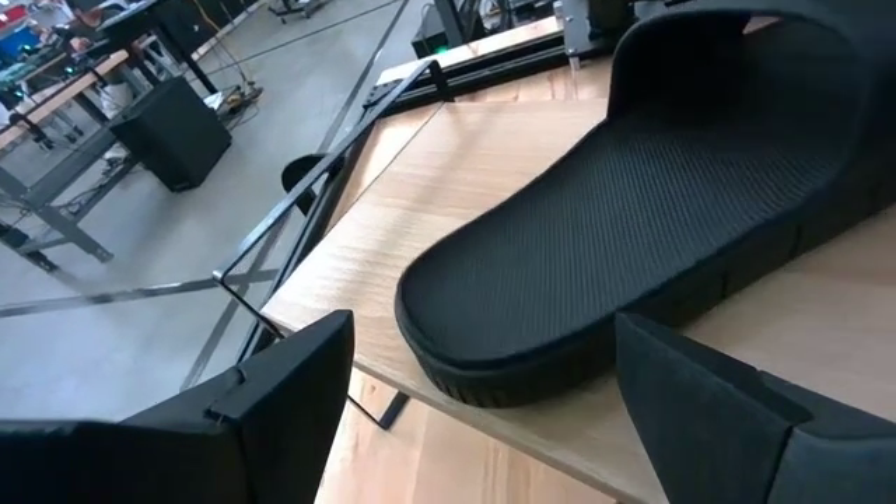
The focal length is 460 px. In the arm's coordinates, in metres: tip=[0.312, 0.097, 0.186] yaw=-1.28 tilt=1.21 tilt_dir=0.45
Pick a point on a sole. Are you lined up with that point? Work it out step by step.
Sole: at (602, 252)
Going straight down, the gripper lands at: (539, 418)
Offset right in the picture ≈ 0.033 m
Offset up in the picture ≈ 0.050 m
Picture right, in the arm's axes = (cos(yaw), sin(yaw)) = (cos(-1.28), sin(-1.28)) = (0.287, -0.958)
Picture up, in the arm's axes = (-sin(yaw), cos(yaw)) = (0.958, 0.287)
Move = offset right · picture right + offset up · picture up = 0.033 · (0.287, -0.958) + 0.050 · (0.958, 0.287) = (0.057, -0.017) m
Target = tip + move = (0.312, 0.097) + (0.057, -0.017) = (0.369, 0.080) m
Length of the move = √(0.057² + (-0.017)²) = 0.059 m
Lined up (within 0.02 m)? 0.059 ≥ 0.02, so no
